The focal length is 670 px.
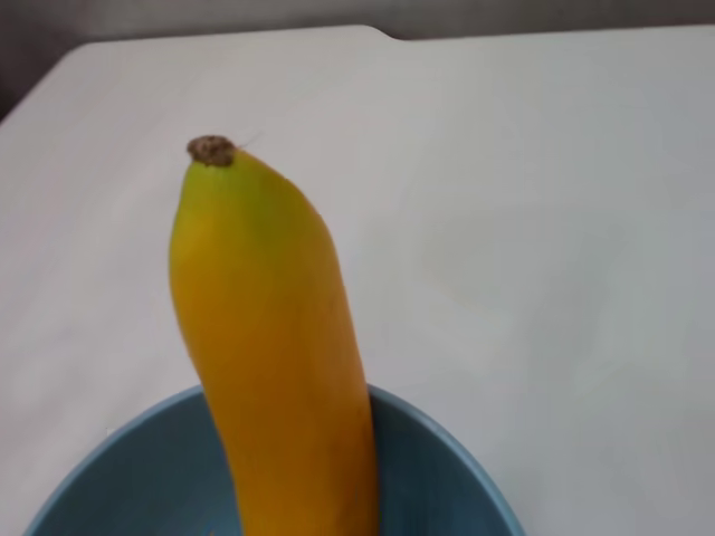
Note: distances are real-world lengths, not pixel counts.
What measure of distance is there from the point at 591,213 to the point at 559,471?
14.5 cm

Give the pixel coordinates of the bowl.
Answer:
(447,481)

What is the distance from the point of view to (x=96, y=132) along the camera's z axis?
642mm

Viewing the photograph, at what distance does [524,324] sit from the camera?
0.340 m

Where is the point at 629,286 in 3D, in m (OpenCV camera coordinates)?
(0.129, 0.008, 0.332)

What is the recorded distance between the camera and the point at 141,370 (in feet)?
1.386

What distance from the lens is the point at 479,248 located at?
38.1cm

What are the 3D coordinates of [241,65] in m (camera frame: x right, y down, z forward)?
(-0.112, -0.186, 0.618)

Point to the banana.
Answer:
(280, 347)

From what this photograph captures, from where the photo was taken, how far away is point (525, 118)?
433 millimetres

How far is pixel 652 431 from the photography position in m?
0.286

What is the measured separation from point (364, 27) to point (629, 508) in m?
0.442

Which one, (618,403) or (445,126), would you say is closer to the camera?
(618,403)

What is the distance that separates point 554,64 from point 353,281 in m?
0.204

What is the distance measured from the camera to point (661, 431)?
11.19 inches

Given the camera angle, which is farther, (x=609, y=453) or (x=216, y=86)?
(x=216, y=86)

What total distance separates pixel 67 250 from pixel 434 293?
31.8 centimetres

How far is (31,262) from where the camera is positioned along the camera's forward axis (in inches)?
21.50

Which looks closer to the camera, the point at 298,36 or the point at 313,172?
the point at 313,172
